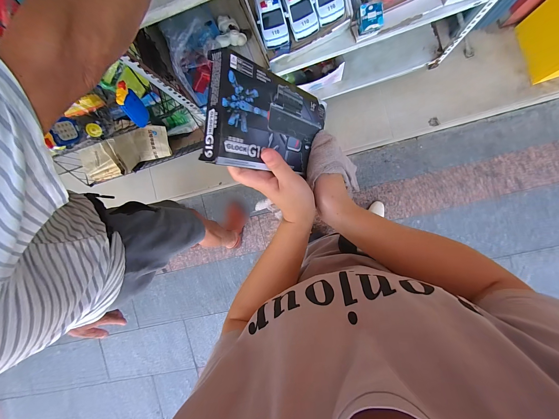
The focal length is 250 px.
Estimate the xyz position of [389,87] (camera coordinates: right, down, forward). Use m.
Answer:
(0.486, -0.538, 1.084)

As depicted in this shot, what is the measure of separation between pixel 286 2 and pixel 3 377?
2.764 metres

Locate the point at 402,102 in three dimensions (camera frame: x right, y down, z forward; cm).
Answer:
(54.6, -47.6, 109.4)

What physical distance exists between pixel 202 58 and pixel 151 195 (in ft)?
2.835

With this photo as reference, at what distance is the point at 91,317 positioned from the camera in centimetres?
49.5

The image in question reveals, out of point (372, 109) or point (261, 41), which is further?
point (372, 109)

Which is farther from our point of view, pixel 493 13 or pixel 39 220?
pixel 493 13

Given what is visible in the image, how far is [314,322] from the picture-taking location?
229 millimetres

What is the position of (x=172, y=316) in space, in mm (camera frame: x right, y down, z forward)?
(-670, 672, 1536)

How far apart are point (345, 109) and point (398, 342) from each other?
3.693ft

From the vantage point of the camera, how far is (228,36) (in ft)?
2.413

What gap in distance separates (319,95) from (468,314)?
3.526 ft

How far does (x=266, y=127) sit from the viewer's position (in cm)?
28.0

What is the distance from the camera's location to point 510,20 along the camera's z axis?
39.62 inches

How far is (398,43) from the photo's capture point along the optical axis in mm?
1034

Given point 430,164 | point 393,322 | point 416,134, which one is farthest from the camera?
point 430,164

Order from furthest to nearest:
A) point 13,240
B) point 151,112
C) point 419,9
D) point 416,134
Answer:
1. point 416,134
2. point 151,112
3. point 419,9
4. point 13,240

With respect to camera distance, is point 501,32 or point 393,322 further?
point 501,32

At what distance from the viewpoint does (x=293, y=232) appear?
338 millimetres

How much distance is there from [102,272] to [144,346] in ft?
4.892

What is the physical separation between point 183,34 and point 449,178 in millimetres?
1310

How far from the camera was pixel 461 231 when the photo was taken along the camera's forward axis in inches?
49.10

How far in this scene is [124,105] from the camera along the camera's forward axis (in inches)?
24.98
